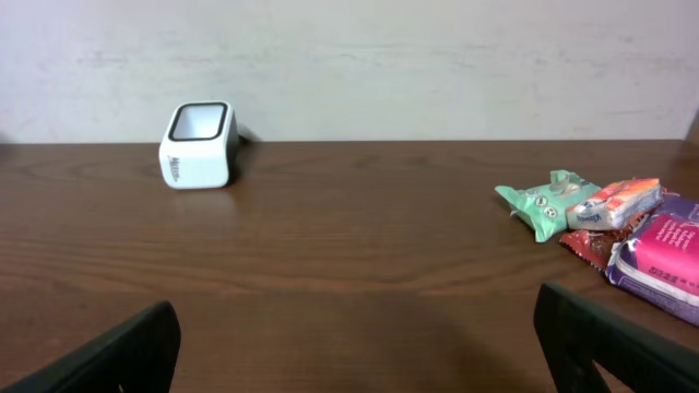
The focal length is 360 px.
1. Tell me whether the jaws would still fall short of the teal packet once pushed 15 cm along their axis.
yes
2. Determine whether the teal packet is positioned to the right of the gripper in the frame.
yes
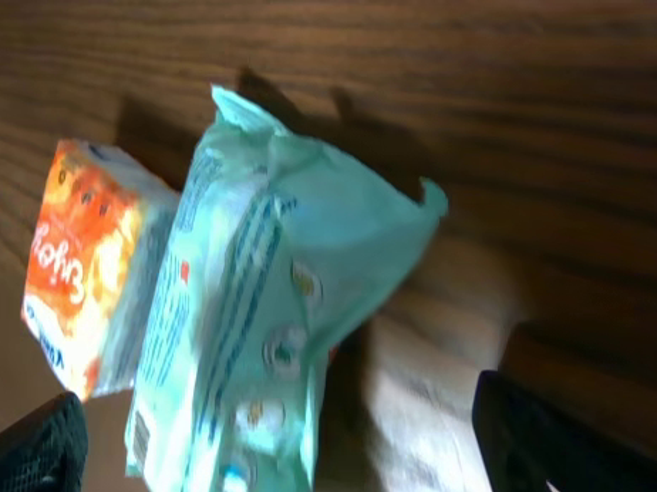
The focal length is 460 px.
3. Tell me whether the jaws would still fall short of the small orange-and-white packet located at [107, 212] once pushed 4 cm along their axis.
yes
4. Determine whether the small orange-and-white packet located at [107, 212] is positioned to the right of the gripper in the frame.
no
